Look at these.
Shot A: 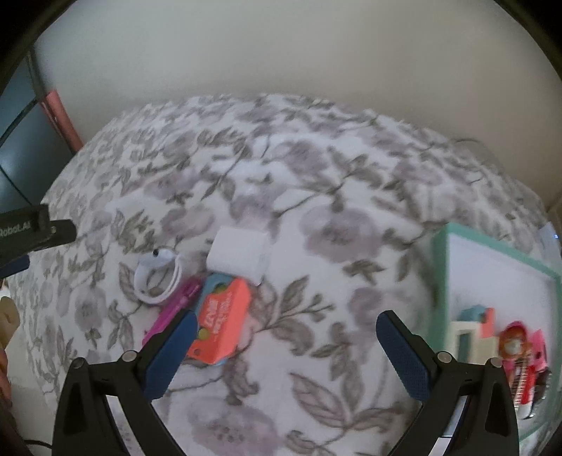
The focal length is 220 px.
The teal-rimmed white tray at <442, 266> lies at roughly 0.152 m from the camera.
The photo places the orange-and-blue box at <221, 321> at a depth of 0.143 m.
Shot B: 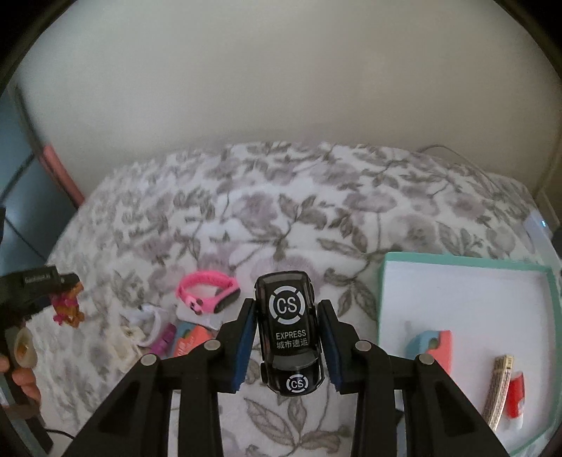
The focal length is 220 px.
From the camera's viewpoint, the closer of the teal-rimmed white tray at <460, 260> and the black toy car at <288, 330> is the black toy car.
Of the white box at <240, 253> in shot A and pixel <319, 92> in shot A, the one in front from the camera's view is the white box at <240, 253> in shot A.
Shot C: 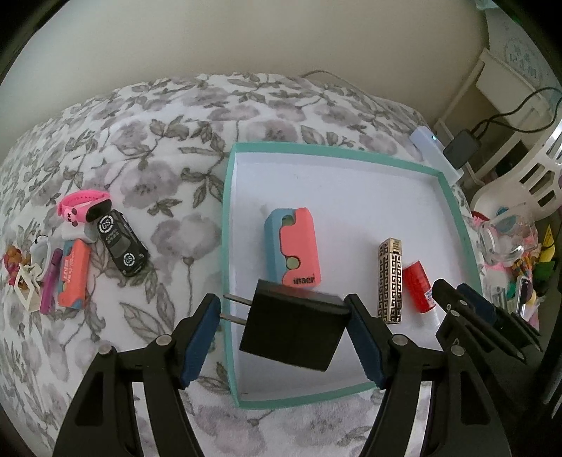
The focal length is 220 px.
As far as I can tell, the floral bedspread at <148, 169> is 0.197 m from the camera.
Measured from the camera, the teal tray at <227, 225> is 0.163 m away.
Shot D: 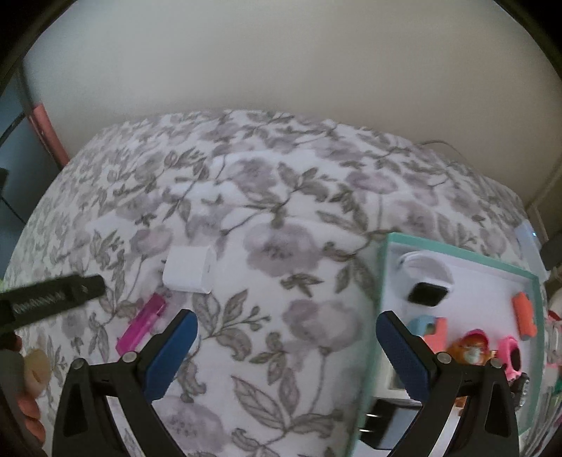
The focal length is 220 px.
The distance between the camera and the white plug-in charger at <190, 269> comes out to 0.176 m.
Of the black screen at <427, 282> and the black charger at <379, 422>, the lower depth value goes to the black charger.
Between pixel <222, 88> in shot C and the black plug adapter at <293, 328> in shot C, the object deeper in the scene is pixel <222, 88> in shot C.
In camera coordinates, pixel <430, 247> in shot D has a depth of 0.182 m.
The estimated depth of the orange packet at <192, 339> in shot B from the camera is 0.180 m.
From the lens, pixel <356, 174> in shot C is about 0.236 m away.
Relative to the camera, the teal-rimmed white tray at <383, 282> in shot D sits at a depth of 0.164 m.
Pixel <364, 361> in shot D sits 0.156 m from the camera.
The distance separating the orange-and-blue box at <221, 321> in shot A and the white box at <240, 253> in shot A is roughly 0.053 m.
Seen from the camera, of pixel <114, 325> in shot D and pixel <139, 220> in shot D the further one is pixel <139, 220> in shot D.
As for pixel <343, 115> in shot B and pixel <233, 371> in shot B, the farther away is pixel <343, 115> in shot B.
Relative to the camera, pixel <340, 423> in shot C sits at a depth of 0.137 m.
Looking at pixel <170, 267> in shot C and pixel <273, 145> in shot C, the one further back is pixel <273, 145> in shot C.
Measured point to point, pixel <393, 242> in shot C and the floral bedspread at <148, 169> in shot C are 0.265 m apart.
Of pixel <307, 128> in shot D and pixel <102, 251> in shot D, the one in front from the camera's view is pixel <102, 251> in shot D.
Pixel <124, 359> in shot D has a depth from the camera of 0.059 m.
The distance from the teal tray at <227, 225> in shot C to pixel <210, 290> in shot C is 0.056 m.
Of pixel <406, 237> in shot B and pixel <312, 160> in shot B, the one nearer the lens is pixel <406, 237> in shot B.
